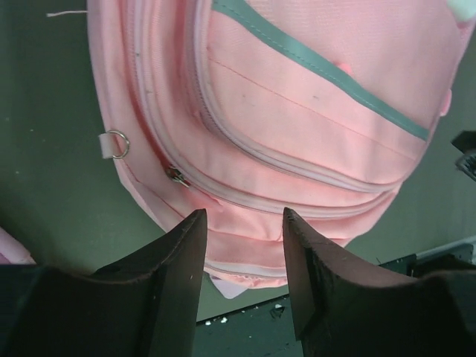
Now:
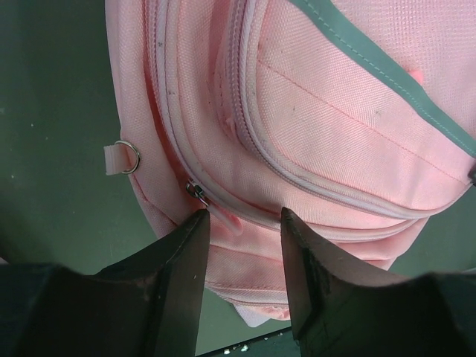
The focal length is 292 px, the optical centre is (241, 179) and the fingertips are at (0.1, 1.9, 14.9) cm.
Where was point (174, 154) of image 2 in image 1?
[155, 142]
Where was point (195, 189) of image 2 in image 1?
[174, 173]
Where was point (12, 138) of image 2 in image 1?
[15, 141]
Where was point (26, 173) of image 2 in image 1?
[28, 169]
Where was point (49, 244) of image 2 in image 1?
[49, 229]
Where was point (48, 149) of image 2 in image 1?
[45, 148]
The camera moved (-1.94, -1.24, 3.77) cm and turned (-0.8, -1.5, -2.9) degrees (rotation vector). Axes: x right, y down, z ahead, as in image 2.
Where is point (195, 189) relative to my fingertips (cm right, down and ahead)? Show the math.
Same point in image 1: (174, 173)
Lens distortion: small
Corrected for the turn = (174, 173) rotated by (0.8, 1.5, 2.9) degrees = (182, 166)
Disparity in y = 166 - 189 = -23 px
Pixels from centre = 166 - 179 = -13 px
Depth = (focal length * move down - pixels from centre * move ahead) / disparity = (292 * (-1.24) - (-13) * 3.77) / (-23) = (-362.08 - (-49.01)) / (-23) = -313.07 / (-23) = 13.6 cm
Right of the camera = (x - centre x) * depth / focal length = (195 - 241) * 13.6 / 292 = -2.1 cm
Down from the camera = (y - centre y) * depth / focal length = (189 - 179) * 13.6 / 292 = 0.5 cm
Offset = (right, down, depth) - fingertips = (-2.1, 0.5, 13.6) - (0.1, 1.9, 14.9) = (-2.2, -1.4, -1.3) cm
Between the fingers? no
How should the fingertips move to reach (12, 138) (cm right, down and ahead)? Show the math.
Same point in image 1: (15, 141)
Lens distortion: small
Corrected for the turn = (15, 141) rotated by (0.8, 1.5, 2.9) degrees = (29, 127)
Disparity in x = 29 - 12 = 17 px
Pixels from centre = 29 - 241 = -212 px
Depth = (focal length * move right - pixels from centre * move ahead) / disparity = (292 * (-1.94) - (-212) * 3.77) / 17 = (-566.48 - (-799.24)) / 17 = 232.76 / 17 = 13.7 cm
Right of the camera ~ -11.0 cm
Down from the camera ~ -1.9 cm
Offset = (right, down, depth) - fingertips = (-11.0, -1.9, 13.7) - (0.1, 1.9, 14.9) = (-11.1, -3.8, -1.2) cm
Between the fingers? no
